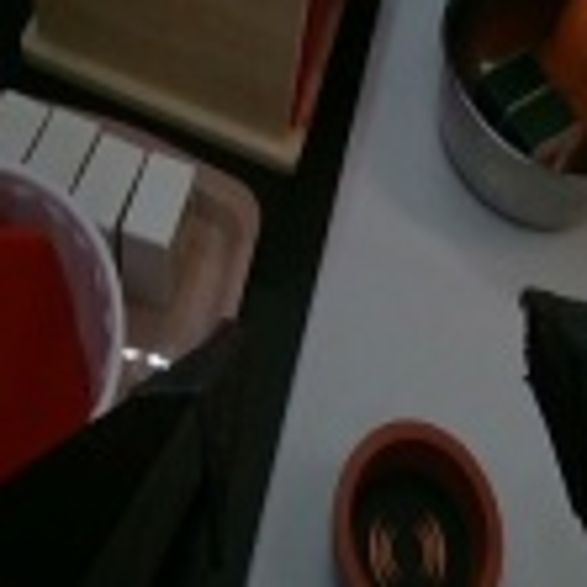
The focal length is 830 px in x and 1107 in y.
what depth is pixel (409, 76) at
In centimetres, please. 38.2 centimetres.
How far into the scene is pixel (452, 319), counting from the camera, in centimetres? 33.3 centimetres.
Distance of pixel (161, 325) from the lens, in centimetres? 31.7 centimetres.
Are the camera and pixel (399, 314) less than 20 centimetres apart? No.
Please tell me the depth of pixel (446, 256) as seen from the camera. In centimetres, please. 34.5 centimetres.
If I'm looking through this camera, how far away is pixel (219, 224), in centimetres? 33.6 centimetres.
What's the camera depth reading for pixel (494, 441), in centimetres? 31.5 centimetres.
